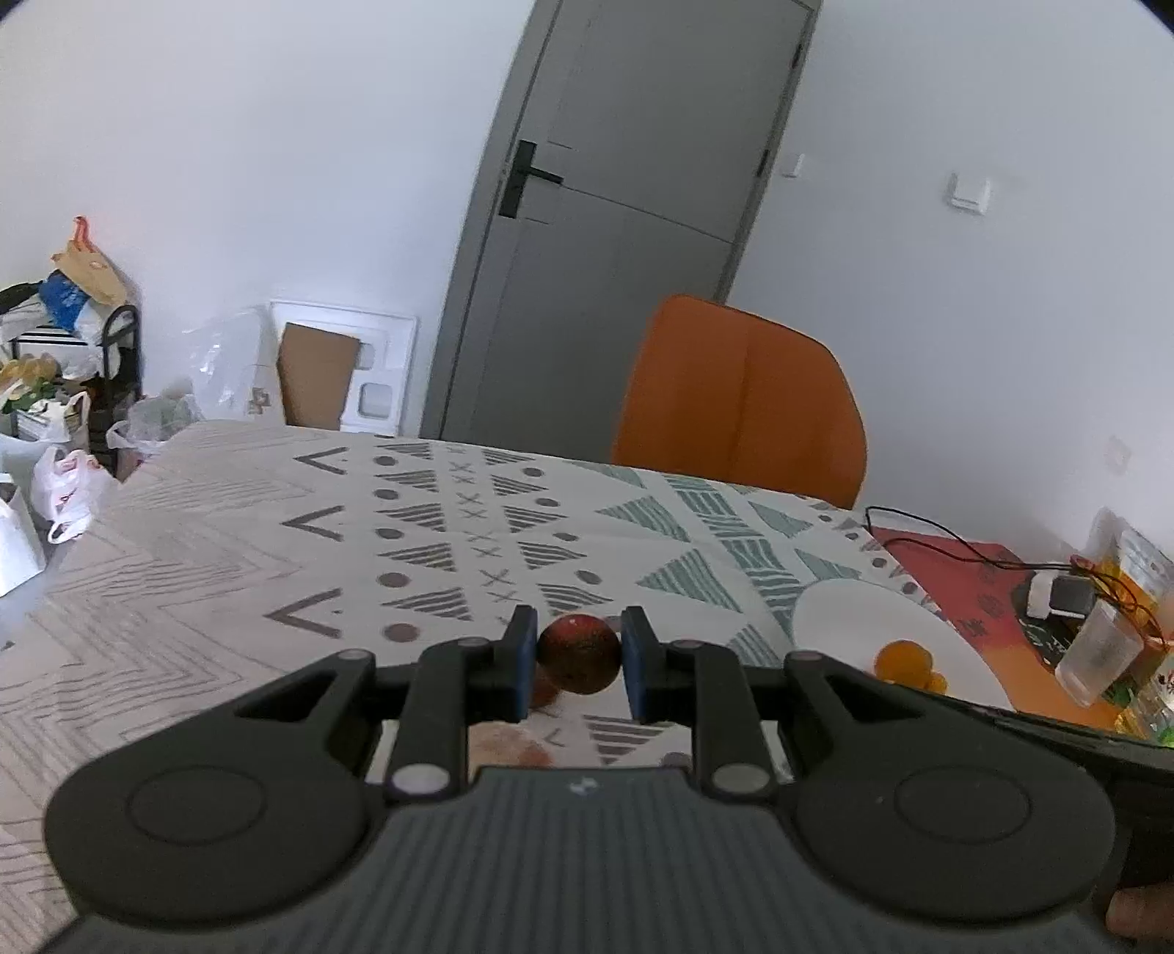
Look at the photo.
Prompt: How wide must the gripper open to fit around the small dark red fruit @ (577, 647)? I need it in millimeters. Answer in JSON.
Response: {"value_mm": 19}

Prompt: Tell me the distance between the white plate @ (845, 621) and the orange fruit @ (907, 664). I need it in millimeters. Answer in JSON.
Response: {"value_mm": 62}

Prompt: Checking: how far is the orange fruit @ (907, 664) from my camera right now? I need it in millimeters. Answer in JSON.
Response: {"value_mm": 310}

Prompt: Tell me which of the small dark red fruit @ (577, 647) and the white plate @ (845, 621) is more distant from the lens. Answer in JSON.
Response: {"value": "white plate"}

